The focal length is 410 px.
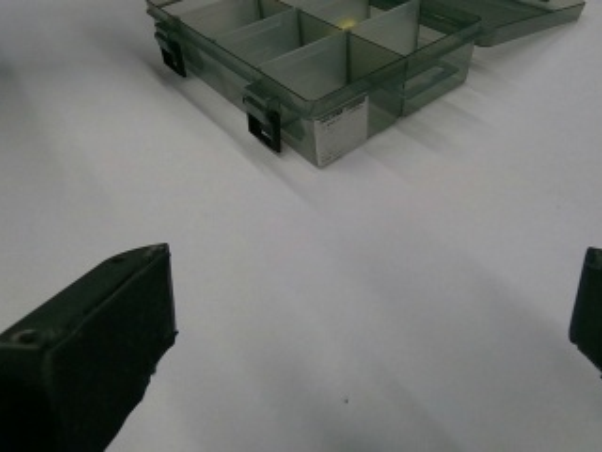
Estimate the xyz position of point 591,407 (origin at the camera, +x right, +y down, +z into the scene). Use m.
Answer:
(0.097, 0.060, 0.128)

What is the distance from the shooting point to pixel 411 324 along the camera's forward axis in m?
0.16

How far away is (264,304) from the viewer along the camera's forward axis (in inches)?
6.75

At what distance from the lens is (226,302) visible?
174mm

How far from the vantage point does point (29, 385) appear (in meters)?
0.06

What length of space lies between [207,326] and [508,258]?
13.0 cm

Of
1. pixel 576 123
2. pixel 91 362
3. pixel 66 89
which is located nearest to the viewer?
pixel 91 362

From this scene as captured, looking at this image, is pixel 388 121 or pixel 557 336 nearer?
pixel 557 336

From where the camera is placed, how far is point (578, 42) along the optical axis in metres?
0.28

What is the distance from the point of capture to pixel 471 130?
9.03 inches

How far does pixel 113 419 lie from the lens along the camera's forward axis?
72 millimetres

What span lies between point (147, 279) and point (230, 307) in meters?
0.09

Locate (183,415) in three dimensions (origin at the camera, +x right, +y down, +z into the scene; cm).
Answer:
(-4.1, 6.6, 14.6)

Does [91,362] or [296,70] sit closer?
[91,362]

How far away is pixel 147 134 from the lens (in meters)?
0.26

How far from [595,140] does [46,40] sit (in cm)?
44.1

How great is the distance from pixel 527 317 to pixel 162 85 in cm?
27.5

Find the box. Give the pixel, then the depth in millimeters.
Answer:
(328, 57), 237 millimeters
